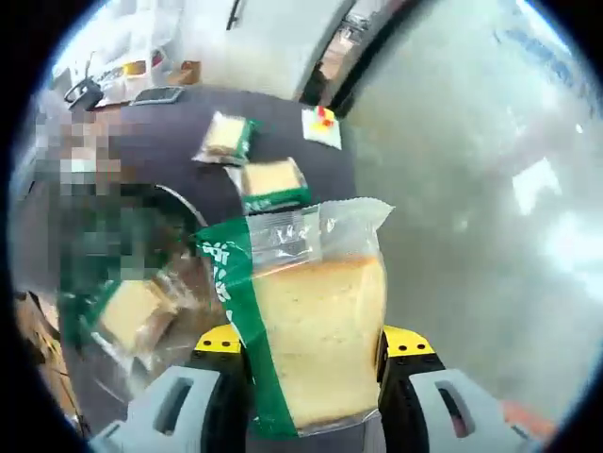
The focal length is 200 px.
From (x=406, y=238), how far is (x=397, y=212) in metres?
0.057

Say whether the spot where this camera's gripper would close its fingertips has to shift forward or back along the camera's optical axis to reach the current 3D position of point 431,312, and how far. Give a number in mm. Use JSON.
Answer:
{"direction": "forward", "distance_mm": 124}

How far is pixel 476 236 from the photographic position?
0.202 metres

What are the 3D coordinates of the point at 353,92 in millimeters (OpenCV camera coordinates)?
(145, -473, 547)

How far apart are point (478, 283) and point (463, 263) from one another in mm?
38

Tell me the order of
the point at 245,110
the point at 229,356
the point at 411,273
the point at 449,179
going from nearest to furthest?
the point at 229,356 < the point at 449,179 < the point at 411,273 < the point at 245,110

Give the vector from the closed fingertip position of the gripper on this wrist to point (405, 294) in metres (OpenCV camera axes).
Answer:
(0.155, 0.057, 0.184)

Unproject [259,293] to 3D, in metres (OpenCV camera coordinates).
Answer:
(-0.022, 0.027, 0.081)

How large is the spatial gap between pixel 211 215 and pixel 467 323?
0.447m

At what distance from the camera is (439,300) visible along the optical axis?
0.799 feet

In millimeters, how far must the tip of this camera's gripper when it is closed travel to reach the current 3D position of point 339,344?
47

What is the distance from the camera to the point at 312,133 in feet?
1.646

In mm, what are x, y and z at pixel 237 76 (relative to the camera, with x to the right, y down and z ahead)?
(-652, -1374, 1293)

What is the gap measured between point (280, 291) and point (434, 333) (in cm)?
28.7

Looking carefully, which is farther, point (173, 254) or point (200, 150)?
point (200, 150)

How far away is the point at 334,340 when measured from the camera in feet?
0.267

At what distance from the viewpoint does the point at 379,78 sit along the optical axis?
1.374ft

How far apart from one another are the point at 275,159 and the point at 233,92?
1.008 feet

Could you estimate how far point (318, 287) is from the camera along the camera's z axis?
0.085m

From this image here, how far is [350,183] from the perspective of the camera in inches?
19.51

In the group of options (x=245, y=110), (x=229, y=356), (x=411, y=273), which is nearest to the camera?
(x=229, y=356)

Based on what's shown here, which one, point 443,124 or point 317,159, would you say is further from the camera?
point 317,159

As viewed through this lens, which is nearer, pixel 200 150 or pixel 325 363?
pixel 325 363

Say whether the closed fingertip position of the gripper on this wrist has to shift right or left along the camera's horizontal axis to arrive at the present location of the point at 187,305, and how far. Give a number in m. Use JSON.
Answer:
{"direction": "left", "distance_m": 0.206}

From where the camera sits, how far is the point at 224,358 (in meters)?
0.068

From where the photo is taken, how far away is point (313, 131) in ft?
1.655

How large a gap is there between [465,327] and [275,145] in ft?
1.697
